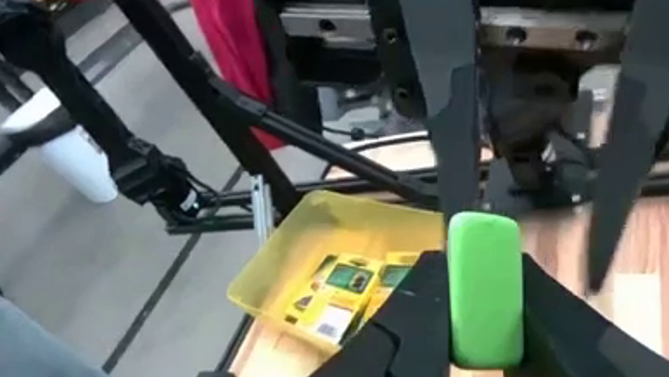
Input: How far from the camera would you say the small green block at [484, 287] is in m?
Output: 0.078m
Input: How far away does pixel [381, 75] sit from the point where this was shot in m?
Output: 0.194m
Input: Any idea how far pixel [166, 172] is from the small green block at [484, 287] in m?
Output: 0.904m
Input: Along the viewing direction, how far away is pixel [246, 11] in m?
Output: 1.698m
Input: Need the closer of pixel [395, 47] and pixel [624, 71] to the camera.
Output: Pixel [624, 71]
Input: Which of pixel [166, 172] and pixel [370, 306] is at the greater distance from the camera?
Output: Pixel [166, 172]
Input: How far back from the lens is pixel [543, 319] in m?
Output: 0.073m
